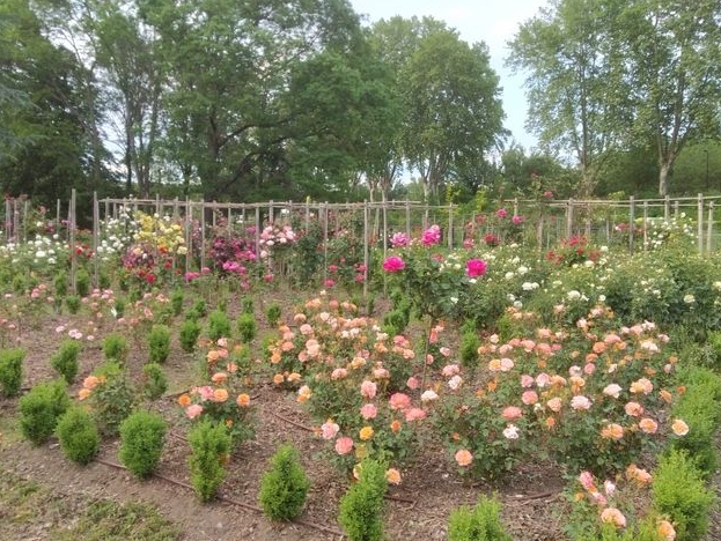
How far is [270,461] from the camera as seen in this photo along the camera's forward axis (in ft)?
10.4

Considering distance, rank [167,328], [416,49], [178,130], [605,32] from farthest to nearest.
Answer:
[416,49]
[605,32]
[178,130]
[167,328]

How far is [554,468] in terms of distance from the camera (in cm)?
328

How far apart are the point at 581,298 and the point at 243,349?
3480 millimetres

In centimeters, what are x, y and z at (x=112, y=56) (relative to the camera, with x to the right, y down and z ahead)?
(-939, -814, 2165)

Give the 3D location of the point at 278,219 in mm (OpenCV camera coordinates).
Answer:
(-1382, -867, 9699)

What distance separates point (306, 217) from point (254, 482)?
21.2 feet

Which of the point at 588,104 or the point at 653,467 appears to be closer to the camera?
the point at 653,467

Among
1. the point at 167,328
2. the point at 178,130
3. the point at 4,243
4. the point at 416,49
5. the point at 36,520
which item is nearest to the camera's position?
the point at 36,520

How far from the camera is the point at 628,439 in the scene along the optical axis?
306 centimetres

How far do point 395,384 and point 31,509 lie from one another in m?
2.37

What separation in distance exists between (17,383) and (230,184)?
1862 centimetres

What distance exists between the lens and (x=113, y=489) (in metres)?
3.10

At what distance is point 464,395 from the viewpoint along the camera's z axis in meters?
3.75

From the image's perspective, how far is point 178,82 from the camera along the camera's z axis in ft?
70.6

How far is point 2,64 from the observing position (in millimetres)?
20635

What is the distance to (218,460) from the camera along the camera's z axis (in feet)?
9.60

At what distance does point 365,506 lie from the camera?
245 centimetres

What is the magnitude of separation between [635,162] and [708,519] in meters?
36.3

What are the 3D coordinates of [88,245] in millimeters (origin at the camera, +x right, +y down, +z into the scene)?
(-5304, -487, 11160)

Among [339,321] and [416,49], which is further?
[416,49]

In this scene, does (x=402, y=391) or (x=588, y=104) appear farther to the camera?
(x=588, y=104)

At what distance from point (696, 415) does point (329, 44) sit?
21.2 meters
